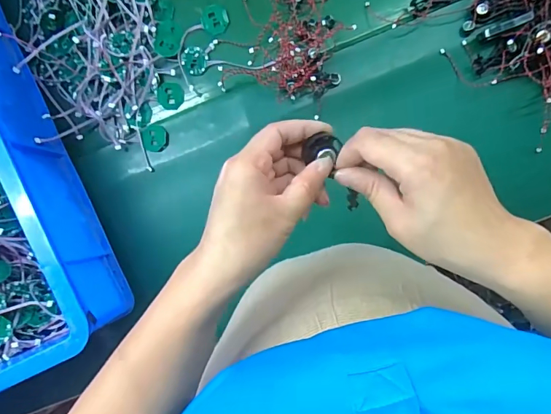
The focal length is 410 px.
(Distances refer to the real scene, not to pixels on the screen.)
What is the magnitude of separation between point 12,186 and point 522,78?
23.15 inches

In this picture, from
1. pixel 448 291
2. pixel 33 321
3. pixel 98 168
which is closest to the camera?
pixel 448 291

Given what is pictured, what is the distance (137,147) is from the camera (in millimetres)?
552

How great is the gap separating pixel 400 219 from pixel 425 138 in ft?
0.175

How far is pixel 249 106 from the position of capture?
1.816ft

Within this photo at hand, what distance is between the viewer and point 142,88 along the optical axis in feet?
1.805

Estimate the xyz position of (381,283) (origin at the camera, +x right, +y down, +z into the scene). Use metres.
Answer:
(0.087, 0.063, 0.337)

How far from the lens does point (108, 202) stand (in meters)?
0.545

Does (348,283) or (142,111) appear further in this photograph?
(142,111)

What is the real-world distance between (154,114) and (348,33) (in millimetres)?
277

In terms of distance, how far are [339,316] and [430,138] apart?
14.0 cm

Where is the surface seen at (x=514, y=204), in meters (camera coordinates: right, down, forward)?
(0.321, -0.003, 0.550)

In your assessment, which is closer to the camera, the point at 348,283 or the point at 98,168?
the point at 348,283

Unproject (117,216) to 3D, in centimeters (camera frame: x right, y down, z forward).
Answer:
(-20.9, 1.3, 54.5)

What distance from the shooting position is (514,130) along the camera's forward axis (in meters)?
0.526

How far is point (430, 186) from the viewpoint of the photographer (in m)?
0.235

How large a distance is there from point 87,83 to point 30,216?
0.218m

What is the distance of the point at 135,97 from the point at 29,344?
13.27 inches

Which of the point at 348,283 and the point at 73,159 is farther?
the point at 73,159

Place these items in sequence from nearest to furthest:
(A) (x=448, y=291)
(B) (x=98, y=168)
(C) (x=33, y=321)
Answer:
(A) (x=448, y=291)
(C) (x=33, y=321)
(B) (x=98, y=168)

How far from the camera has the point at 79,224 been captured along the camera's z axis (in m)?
0.509

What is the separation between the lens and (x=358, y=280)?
0.344 m

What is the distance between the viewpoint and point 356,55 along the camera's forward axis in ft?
1.741
